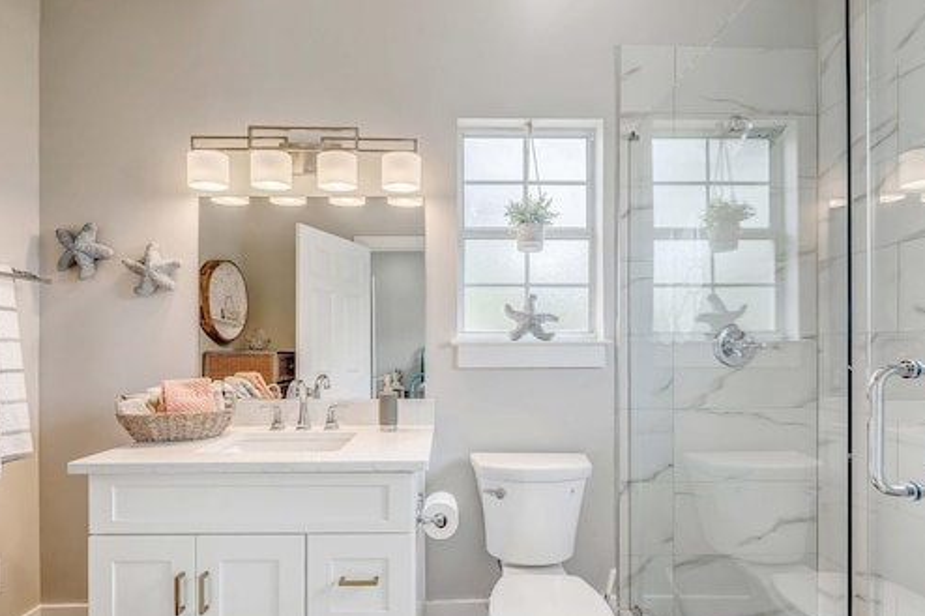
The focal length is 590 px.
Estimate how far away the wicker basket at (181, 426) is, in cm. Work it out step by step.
Endpoints: (119, 423), (230, 420)
Real size ~ 34.6 cm
Size in pixels = sqrt((230 - 119)**2 + (423 - 420)**2) = 111 px
Depth = focal length * real size / size in pixels = 590 * 34.6 / 111 = 183.9 cm
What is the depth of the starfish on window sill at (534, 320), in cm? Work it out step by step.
Endpoints: (507, 317), (558, 317)
Real size ~ 19.3 cm
Size in pixels = 558 - 507 = 51 px
Depth = focal length * real size / size in pixels = 590 * 19.3 / 51 = 223.3 cm
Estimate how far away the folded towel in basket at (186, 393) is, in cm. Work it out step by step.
Endpoints: (161, 398), (215, 395)
Real size ~ 17.6 cm
Size in pixels = sqrt((215 - 161)**2 + (398 - 395)**2) = 54 px
Depth = focal length * real size / size in pixels = 590 * 17.6 / 54 = 192.3 cm
